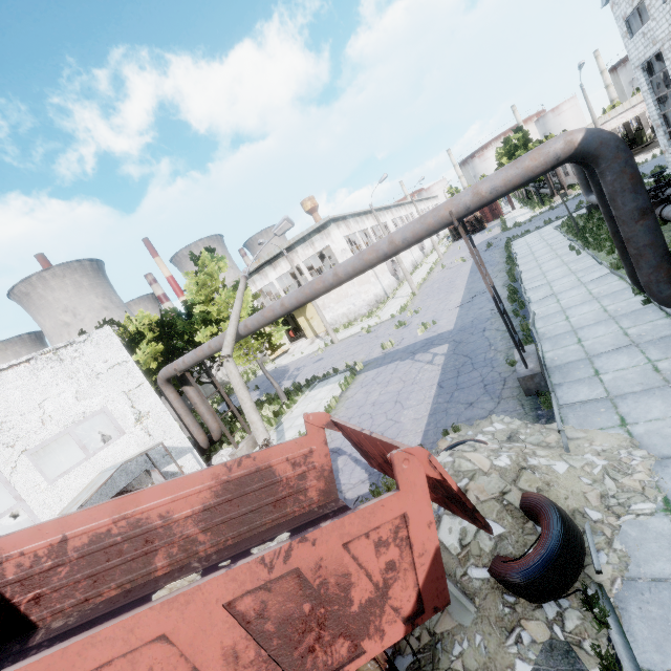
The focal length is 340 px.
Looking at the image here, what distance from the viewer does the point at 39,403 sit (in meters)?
11.3

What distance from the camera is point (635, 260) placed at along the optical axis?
22.9 ft

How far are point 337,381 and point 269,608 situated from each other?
624 inches

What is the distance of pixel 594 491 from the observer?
5.35 m

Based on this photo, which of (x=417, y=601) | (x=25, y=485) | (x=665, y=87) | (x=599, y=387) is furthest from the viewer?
(x=665, y=87)

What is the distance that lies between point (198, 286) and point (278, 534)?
14.2 meters

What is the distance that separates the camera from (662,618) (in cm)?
382

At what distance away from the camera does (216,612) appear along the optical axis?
2826 millimetres

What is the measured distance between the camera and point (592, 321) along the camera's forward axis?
34.2 ft

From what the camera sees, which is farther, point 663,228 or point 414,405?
point 663,228

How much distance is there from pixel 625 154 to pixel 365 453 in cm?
750

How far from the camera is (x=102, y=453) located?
12.2 metres

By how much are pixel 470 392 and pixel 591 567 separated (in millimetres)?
6030

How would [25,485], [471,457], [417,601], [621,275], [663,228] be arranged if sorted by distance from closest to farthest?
1. [417,601]
2. [471,457]
3. [25,485]
4. [621,275]
5. [663,228]

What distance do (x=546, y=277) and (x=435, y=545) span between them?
16.4 meters

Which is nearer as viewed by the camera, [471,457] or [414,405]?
[471,457]

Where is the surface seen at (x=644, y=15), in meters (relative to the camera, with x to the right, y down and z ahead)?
(17.73, -18.39, 19.27)

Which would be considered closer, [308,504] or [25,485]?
[308,504]

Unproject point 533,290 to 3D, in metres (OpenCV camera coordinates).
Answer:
(9.20, -2.08, 15.62)

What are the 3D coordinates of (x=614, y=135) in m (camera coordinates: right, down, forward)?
(5.30, -3.79, 6.36)

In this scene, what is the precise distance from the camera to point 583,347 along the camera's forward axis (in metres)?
9.42

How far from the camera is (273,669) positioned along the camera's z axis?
298 centimetres

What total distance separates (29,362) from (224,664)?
1303 centimetres
